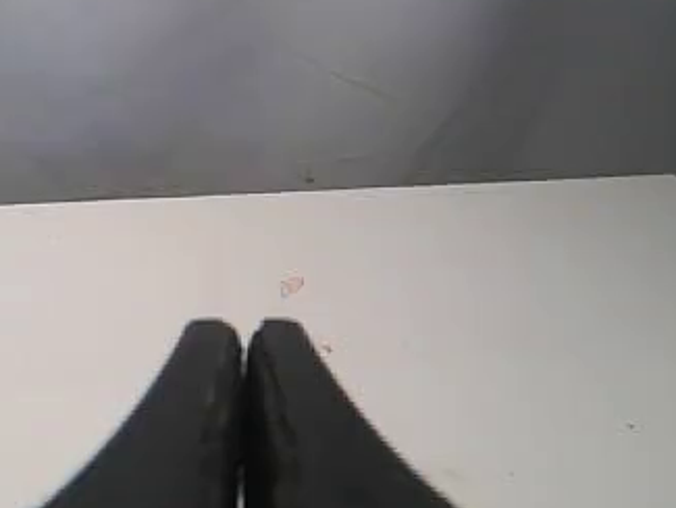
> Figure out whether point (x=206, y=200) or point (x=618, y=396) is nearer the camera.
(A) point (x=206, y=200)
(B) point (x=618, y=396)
B
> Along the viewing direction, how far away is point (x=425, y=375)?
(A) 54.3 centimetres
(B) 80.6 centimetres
A
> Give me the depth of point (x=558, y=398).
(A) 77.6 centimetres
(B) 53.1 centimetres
B
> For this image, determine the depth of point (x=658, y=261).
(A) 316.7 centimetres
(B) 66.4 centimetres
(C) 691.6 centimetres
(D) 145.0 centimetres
B
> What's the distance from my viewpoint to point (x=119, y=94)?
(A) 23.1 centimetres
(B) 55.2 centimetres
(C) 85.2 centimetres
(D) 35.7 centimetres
C
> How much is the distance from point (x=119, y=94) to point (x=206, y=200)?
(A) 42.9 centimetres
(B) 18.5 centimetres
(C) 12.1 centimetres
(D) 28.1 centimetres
B
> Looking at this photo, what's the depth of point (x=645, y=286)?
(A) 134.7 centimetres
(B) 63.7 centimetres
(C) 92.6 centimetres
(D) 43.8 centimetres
B
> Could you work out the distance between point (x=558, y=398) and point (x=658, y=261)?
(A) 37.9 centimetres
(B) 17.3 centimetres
B
